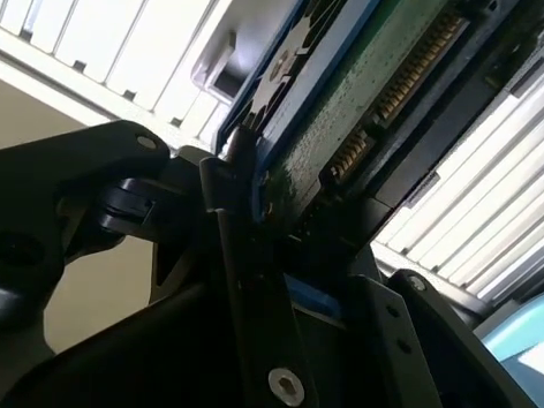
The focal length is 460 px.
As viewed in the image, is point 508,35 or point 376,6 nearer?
point 508,35

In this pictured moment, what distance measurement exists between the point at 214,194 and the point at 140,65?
10.10 inches

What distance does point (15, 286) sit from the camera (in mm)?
60

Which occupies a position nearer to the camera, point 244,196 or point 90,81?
point 244,196

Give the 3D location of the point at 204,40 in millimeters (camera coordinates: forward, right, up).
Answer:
(317, -48, 116)

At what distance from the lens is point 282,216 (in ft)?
0.355

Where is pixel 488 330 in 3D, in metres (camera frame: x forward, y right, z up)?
(0.443, 0.207, -0.121)

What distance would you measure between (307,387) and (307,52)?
104mm

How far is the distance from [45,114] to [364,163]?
31.9cm

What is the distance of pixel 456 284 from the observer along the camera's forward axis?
0.450 metres

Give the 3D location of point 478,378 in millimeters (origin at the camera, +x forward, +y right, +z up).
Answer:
(92, 41, -35)

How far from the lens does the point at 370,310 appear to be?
0.298ft

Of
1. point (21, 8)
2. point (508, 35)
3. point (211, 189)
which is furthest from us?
point (21, 8)

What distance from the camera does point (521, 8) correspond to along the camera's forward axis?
8.2 cm

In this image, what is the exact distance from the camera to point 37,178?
78 mm

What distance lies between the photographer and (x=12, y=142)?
353 mm

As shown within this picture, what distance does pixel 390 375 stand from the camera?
76 mm

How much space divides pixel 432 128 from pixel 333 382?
0.171 ft

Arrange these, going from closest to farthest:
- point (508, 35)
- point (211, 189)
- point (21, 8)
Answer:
point (508, 35), point (211, 189), point (21, 8)

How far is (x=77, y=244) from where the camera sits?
0.090 m

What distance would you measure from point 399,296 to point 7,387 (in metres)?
0.075

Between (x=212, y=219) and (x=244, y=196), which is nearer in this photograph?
(x=212, y=219)

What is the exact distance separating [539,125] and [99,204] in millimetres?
372
